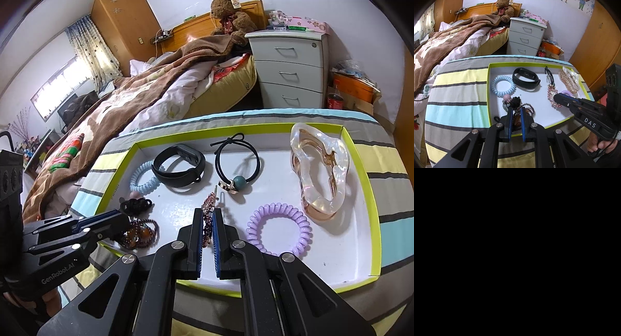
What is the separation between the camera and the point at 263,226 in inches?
4.80

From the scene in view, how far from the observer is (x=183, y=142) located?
19.9 cm

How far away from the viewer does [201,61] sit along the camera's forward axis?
0.66 m

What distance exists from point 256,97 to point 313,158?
37.62 inches

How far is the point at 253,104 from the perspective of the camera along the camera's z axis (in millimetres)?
998

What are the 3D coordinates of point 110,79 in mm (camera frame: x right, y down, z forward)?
(-1474, -1457, 1832)

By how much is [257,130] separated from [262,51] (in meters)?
0.77

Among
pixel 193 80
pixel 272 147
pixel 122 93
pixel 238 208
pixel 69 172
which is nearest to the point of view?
pixel 238 208

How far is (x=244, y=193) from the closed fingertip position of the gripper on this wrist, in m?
0.04

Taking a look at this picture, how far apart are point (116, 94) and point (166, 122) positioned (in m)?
1.28

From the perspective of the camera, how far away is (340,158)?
9.1cm

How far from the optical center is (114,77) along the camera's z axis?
1.89m

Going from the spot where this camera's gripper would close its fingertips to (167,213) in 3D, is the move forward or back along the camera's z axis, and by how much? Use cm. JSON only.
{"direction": "forward", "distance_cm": 3.3}

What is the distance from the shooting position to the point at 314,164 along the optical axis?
0.451ft

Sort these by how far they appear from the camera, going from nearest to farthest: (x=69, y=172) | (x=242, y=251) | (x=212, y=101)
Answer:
(x=242, y=251), (x=69, y=172), (x=212, y=101)

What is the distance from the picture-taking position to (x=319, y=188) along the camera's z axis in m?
0.12

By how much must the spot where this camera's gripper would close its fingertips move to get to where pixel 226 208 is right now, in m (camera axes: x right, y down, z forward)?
(0.018, -0.004, 0.015)

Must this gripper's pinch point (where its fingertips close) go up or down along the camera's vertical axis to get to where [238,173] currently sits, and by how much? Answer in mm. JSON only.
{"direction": "up", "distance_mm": 37}

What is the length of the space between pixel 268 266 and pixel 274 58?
0.88 meters

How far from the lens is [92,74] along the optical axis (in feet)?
5.35

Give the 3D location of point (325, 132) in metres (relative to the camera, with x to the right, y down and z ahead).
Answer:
(0.126, -0.044, 0.129)

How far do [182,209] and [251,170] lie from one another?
8.2cm

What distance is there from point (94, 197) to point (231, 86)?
2.456 feet

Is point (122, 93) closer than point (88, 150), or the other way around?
point (88, 150)

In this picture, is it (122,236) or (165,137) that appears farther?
(165,137)

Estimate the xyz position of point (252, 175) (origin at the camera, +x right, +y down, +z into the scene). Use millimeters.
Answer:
(47, 2, 152)

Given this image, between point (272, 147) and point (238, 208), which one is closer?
point (238, 208)
